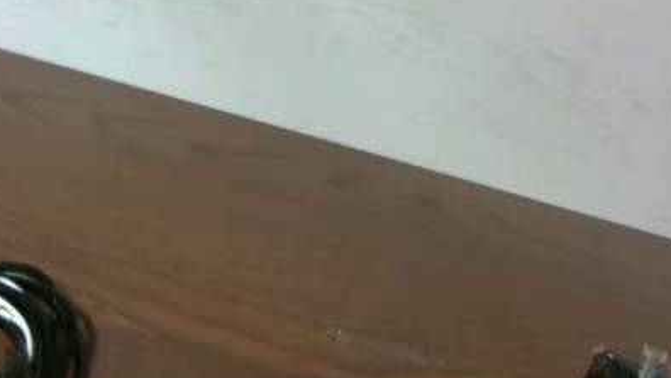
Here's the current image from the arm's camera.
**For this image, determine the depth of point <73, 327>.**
Approximately 28.2 centimeters

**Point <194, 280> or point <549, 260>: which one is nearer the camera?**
Point <194, 280>

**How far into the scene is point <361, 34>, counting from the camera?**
Approximately 57.4 centimeters

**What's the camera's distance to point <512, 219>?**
Approximately 57.9 centimeters

